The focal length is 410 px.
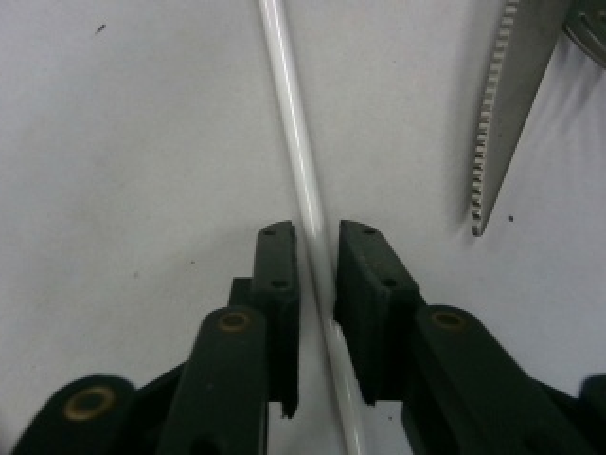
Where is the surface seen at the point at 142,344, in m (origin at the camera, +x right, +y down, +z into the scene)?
(-0.042, 0.031, 0.106)

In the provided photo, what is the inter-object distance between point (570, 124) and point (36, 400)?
16.4cm

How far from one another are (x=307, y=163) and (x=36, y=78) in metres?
0.08

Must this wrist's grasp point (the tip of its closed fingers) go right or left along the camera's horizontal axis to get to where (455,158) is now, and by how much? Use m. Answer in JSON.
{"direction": "right", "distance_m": 0.039}

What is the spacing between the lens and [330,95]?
0.11 m

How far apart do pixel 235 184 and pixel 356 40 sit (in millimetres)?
53

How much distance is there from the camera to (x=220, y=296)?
0.11 meters

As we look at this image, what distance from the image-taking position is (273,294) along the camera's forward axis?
0.231 ft

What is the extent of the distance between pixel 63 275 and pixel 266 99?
7.2 centimetres

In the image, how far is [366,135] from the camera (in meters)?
0.12

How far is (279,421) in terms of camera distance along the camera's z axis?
4.26 inches

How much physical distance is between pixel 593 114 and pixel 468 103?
0.04 m

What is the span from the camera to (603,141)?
0.397 feet

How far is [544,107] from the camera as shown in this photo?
0.12m

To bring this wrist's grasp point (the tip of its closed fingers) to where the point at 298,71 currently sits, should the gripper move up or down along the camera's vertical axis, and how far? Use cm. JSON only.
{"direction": "up", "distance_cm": 5.1}

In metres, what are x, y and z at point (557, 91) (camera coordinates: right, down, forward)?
(0.072, -0.039, 0.120)

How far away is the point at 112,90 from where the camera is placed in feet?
0.36

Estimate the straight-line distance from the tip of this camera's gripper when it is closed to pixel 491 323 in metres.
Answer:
0.05

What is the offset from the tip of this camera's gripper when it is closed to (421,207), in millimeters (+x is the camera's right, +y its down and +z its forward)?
(29, -13, 1)

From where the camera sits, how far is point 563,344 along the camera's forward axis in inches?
4.60

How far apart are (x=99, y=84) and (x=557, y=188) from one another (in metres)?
0.13

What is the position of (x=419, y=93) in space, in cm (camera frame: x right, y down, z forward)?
(3.2, -3.7, 11.6)
